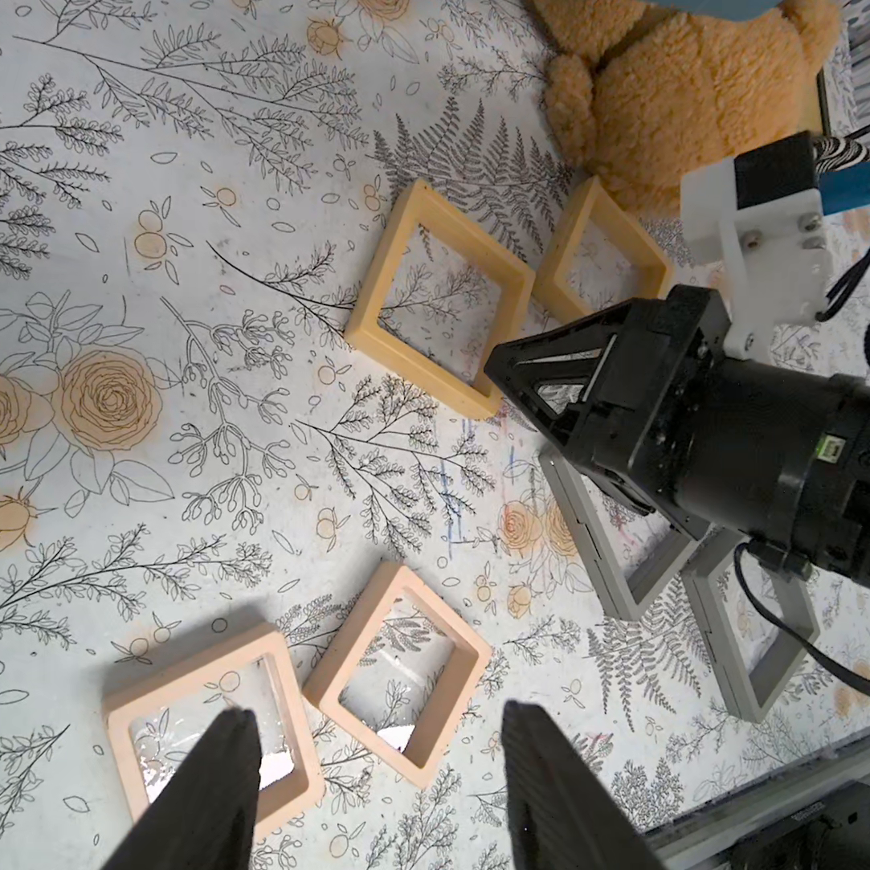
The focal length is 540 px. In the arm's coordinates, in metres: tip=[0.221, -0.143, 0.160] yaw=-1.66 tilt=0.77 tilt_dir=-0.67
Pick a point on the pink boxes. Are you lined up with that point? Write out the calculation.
Pink boxes: at (192, 671)
Going straight down, the gripper lands at: (200, 602)
Error right in the image ≈ -0.005 m
Error up in the image ≈ -0.023 m
Image right, in the arm's axes = (cos(yaw), sin(yaw)) = (cos(-1.66), sin(-1.66)) = (-0.089, -0.996)
Image up, in the arm's axes = (-sin(yaw), cos(yaw)) = (0.996, -0.089)
Move = error right · image right + error up · image up = -0.005 · (-0.089, -0.996) + (-0.023) · (0.996, -0.089) = (-0.022, 0.007) m
Target = tip + move = (0.221, -0.143) + (-0.022, 0.007) = (0.199, -0.136) m
Distance to move = √((-0.022)² + 0.007²) = 0.023 m
Lined up (within 0.02 m)? 0.023 ≥ 0.02, so no
